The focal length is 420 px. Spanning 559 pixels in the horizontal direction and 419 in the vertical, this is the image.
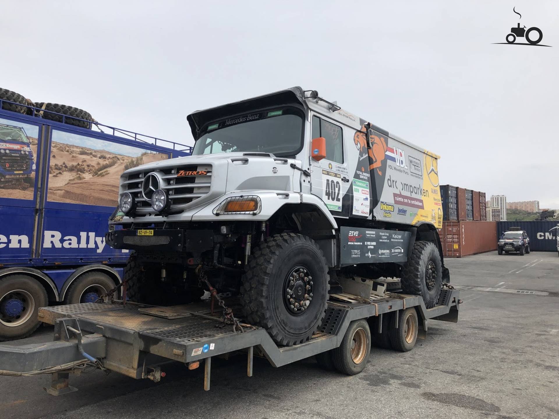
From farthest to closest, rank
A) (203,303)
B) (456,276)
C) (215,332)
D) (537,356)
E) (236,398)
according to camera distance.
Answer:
(456,276) → (537,356) → (203,303) → (236,398) → (215,332)

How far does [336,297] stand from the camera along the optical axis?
5953mm

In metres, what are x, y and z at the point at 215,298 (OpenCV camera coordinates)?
(-0.65, 0.92, 4.35)

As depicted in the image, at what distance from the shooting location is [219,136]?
18.6 feet

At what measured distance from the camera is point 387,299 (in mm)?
6473

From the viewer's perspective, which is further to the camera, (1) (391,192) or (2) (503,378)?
(1) (391,192)

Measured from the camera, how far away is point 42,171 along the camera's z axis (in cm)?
722

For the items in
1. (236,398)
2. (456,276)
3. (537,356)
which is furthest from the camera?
(456,276)

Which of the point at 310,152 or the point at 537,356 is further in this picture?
the point at 537,356

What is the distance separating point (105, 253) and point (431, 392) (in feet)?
19.9

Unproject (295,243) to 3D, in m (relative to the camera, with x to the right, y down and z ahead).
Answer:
(0.17, 0.36, 4.45)

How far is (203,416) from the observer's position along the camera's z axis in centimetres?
403

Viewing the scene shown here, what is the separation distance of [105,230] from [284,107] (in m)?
4.72

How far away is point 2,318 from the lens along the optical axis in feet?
22.2

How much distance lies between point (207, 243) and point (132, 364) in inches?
48.2

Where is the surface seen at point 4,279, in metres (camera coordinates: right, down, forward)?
(-4.31, 1.10, 6.64)

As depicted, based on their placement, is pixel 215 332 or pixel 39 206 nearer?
pixel 215 332

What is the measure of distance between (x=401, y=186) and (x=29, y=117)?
6377mm

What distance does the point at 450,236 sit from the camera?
104ft

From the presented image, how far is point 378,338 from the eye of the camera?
6.93 meters

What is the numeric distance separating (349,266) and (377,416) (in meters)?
3.06

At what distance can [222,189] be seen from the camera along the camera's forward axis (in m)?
4.20

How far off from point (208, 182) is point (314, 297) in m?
1.74
